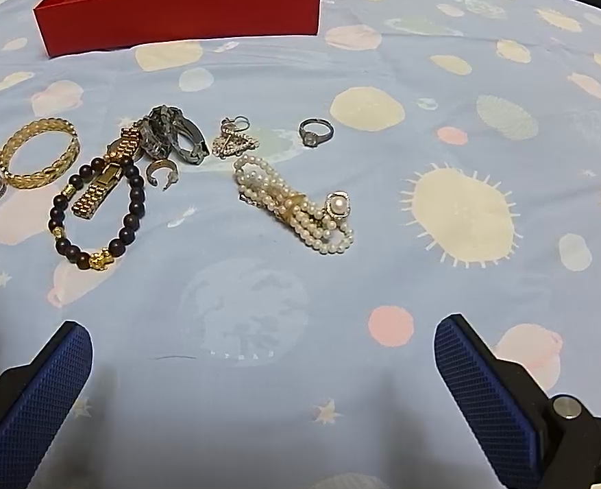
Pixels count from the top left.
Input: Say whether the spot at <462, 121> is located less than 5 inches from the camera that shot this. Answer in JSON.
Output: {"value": false}
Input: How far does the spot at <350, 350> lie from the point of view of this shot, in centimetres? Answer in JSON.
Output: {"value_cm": 16.6}
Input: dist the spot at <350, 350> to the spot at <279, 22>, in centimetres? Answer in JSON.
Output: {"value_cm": 25.7}
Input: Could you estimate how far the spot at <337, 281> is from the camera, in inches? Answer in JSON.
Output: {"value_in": 7.2}
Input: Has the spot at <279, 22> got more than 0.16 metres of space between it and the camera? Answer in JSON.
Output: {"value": true}
